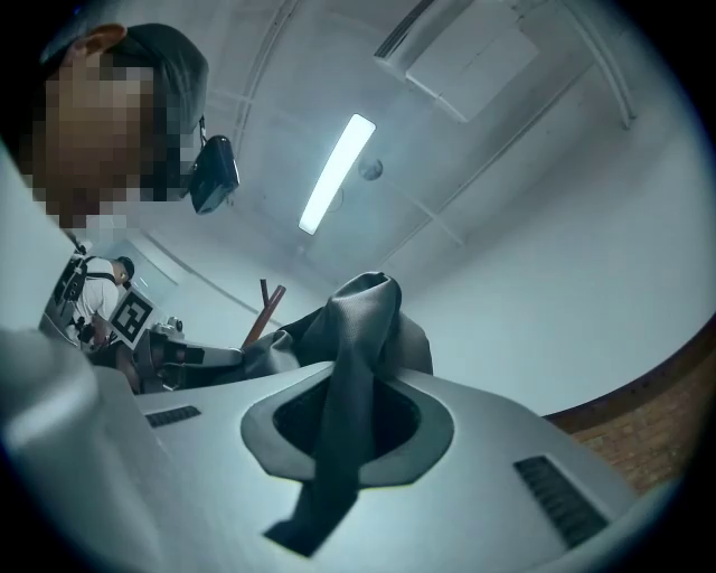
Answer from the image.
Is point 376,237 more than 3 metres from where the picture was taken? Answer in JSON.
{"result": false}
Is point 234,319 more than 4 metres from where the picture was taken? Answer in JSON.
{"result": false}
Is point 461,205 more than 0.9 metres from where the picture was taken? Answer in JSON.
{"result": true}
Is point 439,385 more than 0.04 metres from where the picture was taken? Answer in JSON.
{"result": true}
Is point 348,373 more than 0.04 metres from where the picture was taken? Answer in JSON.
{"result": true}
